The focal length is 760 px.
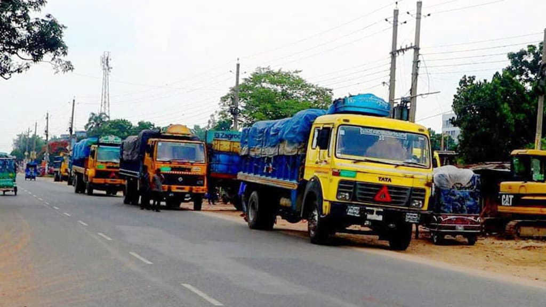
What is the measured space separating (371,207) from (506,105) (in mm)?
28395

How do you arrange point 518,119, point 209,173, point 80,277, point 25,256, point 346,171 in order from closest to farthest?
point 80,277, point 25,256, point 346,171, point 209,173, point 518,119

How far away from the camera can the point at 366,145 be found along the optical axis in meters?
17.5

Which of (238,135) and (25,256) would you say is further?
(238,135)

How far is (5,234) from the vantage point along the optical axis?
1830 cm

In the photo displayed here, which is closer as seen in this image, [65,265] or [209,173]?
[65,265]

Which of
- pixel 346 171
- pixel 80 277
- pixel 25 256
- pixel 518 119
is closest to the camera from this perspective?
pixel 80 277

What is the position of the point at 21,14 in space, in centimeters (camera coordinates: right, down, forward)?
(-965, -533, 2931)

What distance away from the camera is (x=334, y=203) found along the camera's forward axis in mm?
17078

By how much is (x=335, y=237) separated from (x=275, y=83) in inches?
2211

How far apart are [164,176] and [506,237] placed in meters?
13.6

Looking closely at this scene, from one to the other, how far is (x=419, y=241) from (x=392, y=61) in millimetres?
13542

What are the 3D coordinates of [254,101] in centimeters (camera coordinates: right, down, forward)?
(-186, -515, 7488)

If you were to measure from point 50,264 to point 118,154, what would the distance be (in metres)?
30.6

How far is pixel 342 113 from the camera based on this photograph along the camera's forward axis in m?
19.0

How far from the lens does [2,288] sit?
10250 mm

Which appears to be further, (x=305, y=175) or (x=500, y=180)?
(x=500, y=180)

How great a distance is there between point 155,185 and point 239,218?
153 inches

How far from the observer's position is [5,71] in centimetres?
3027

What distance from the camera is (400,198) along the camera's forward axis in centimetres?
1731

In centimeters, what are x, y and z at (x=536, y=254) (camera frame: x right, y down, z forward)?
(667, 256, 1931)

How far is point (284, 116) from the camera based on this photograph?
237 feet

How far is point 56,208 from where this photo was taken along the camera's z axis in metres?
29.8
